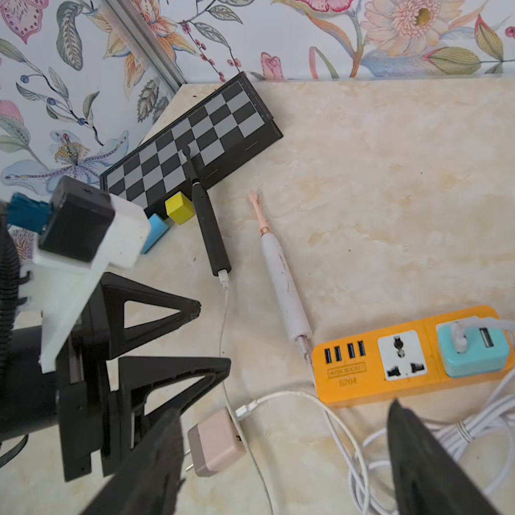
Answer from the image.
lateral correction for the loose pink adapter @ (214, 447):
Left: 70 mm.
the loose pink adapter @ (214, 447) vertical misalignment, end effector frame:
Down: 223 mm.
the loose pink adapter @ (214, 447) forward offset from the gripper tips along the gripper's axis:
144 mm.
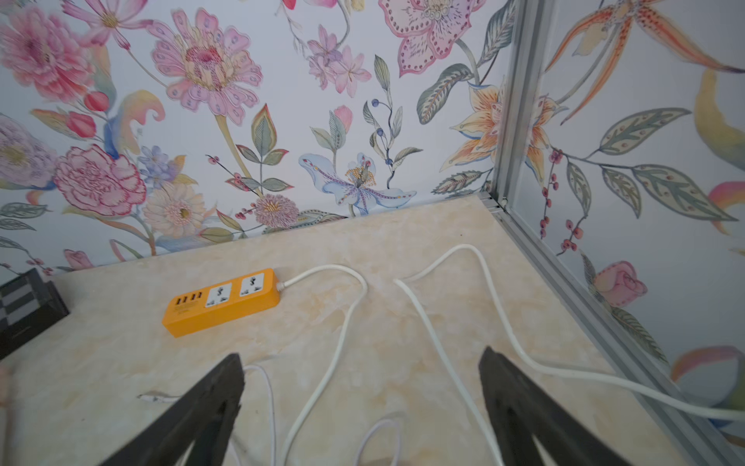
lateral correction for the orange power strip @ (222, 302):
Left: 207 mm.
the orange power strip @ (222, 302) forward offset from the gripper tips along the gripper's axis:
225 mm.
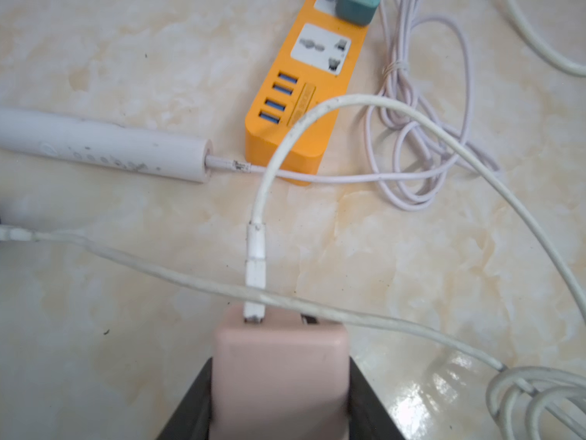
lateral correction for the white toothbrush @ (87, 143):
Left: 105 mm.
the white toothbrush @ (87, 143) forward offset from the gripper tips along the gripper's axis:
81 mm.
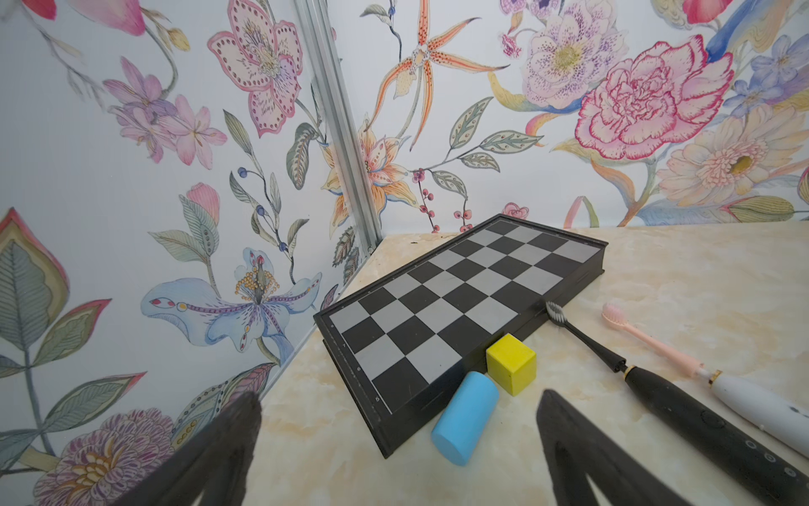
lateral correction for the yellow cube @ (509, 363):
Right: 88 mm.
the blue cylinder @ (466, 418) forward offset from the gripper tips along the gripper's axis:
68 mm.
